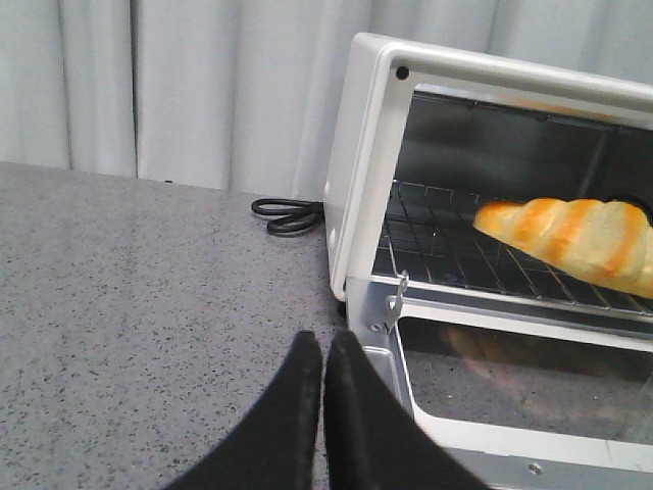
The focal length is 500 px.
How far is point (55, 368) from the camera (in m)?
0.301
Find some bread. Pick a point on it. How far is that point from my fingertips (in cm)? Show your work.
Where the fingertips would meet: pixel (325, 367), depth ≈ 11.6 cm
Bread: pixel (595, 240), depth ≈ 32.8 cm
Ahead = object depth - fingertip depth = 32.8 - 11.6 = 21.2 cm
Right of the fingertips ≈ 17.4 cm
Down from the fingertips ≈ -2.3 cm
Straight-line distance = sqrt(ahead^2 + right^2 + down^2) = sqrt(21.2^2 + 17.4^2 + (-2.3)^2) = 27.5 cm
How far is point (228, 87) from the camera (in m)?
0.572
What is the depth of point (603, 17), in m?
0.584
